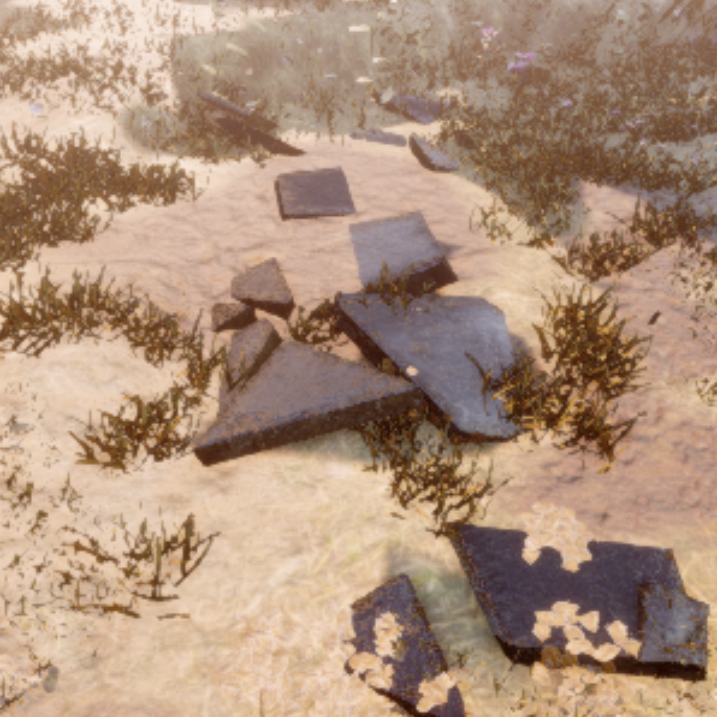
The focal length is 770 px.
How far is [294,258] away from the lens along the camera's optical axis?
9576 millimetres

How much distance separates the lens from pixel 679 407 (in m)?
7.11

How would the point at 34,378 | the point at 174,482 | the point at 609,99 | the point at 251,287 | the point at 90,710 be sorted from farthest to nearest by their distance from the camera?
the point at 609,99
the point at 251,287
the point at 34,378
the point at 174,482
the point at 90,710

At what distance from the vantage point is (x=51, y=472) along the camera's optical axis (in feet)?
20.9

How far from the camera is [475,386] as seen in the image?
725 cm

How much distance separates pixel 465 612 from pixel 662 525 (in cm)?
182

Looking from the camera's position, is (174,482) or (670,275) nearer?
(174,482)

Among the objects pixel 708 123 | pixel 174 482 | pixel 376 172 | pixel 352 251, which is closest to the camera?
pixel 174 482

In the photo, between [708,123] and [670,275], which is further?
[708,123]

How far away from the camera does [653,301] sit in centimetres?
872

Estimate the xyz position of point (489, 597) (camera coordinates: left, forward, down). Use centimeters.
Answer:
(-93, 530, 169)

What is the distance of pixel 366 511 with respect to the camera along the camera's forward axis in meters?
6.11

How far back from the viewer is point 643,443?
669cm

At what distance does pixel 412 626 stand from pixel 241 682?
3.79ft

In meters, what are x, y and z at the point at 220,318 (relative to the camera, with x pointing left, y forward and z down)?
(1.46, 8.38, -0.41)

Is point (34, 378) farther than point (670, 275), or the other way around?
point (670, 275)

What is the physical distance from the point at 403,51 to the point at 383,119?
3.44m

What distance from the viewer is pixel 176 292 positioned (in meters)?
8.82

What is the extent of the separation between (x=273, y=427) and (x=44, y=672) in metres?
2.44

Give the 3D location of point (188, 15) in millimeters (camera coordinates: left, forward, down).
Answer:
(3342, 15881, -6831)

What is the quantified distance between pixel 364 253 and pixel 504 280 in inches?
70.0

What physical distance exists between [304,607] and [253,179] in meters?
7.71

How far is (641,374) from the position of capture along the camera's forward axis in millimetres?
7682
